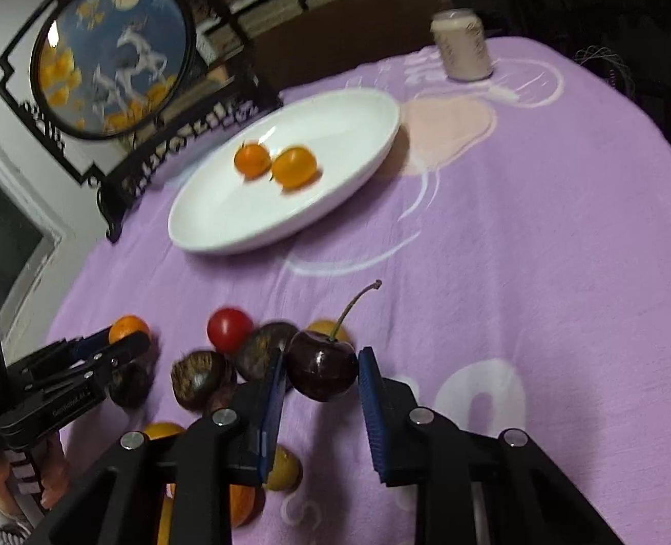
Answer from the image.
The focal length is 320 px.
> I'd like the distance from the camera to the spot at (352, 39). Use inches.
33.8
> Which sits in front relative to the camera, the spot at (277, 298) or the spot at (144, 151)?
spot at (277, 298)
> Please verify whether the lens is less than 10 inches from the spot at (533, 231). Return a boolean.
True
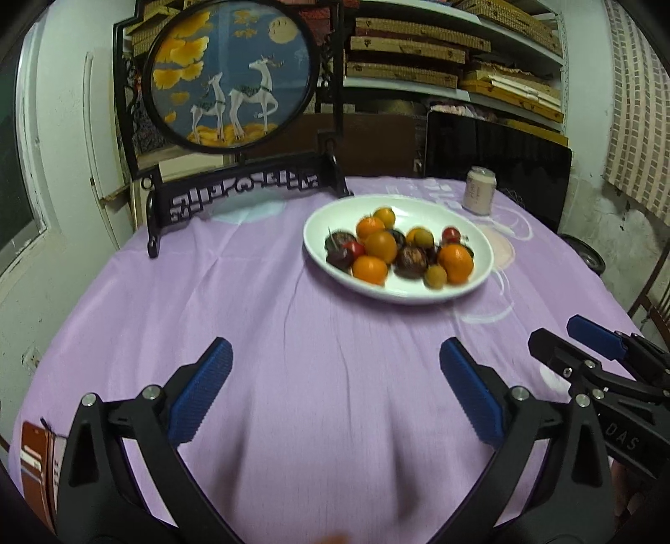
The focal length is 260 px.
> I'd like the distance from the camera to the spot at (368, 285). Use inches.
9.5
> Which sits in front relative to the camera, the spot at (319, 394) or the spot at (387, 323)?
spot at (319, 394)
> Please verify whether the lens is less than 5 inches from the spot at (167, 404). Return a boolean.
True
